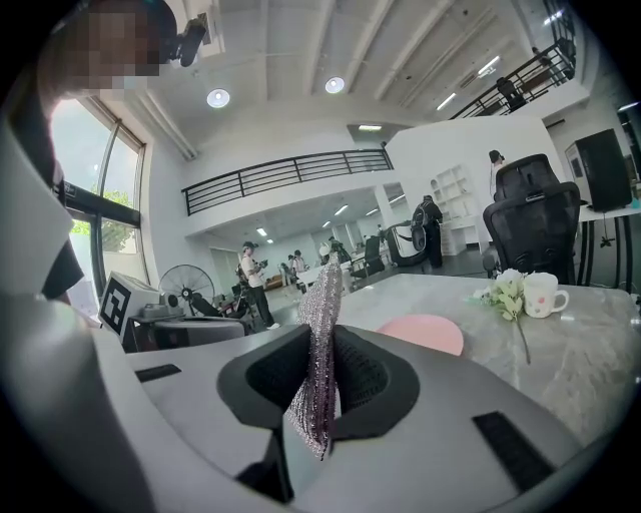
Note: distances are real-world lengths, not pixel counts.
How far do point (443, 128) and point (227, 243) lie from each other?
22.963 ft

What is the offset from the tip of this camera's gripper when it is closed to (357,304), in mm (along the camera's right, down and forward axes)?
(190, 233, 666)

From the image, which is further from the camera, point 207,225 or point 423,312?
point 207,225

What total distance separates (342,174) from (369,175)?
83.8cm

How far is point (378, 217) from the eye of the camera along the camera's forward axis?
16.984ft

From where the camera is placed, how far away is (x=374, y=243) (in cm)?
268.5

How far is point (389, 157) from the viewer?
165.61 inches

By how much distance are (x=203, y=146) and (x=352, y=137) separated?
14.021ft

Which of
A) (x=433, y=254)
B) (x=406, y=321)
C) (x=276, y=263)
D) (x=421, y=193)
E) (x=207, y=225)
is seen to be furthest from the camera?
(x=276, y=263)

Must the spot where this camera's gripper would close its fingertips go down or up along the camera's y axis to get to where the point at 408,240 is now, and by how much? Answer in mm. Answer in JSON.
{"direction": "up", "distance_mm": 272}

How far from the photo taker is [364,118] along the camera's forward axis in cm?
395.6

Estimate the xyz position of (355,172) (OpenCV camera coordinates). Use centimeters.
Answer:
(91.2, -218.1, 396.5)

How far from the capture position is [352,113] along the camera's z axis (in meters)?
3.850

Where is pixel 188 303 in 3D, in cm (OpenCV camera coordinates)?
(-211.4, 83.6, 187.3)

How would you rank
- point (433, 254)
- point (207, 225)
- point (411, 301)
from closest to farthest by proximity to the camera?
point (411, 301) → point (433, 254) → point (207, 225)

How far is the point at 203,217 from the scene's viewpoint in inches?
120.40

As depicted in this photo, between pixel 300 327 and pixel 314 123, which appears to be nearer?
pixel 300 327

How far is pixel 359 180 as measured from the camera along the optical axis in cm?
393.1

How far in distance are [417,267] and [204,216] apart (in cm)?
510.0

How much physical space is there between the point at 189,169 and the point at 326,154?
12.243ft

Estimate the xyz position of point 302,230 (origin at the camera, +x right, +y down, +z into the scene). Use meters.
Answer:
(-0.676, -0.667, 5.174)

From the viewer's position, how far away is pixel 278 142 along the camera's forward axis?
3.479 meters

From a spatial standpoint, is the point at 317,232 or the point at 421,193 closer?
the point at 421,193

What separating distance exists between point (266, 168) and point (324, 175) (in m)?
1.495

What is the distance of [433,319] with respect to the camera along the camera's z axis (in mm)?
387

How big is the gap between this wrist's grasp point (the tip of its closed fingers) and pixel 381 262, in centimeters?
269.2

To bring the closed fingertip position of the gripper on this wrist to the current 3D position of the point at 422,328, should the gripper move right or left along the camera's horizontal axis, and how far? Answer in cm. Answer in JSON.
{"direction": "right", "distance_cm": 31.7}
